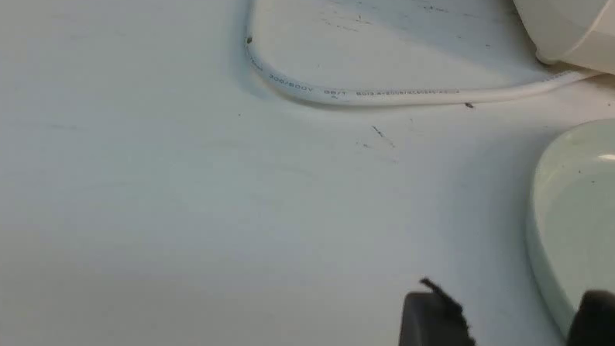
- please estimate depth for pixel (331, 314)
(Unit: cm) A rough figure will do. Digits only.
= 24
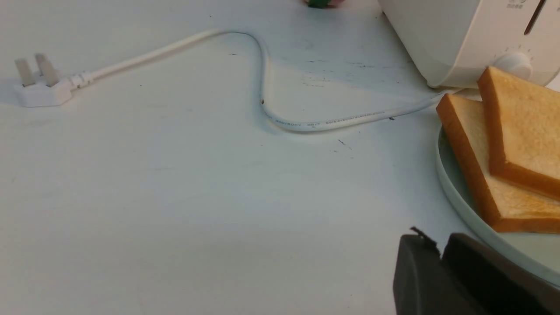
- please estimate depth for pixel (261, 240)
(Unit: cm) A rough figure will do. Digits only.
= 24
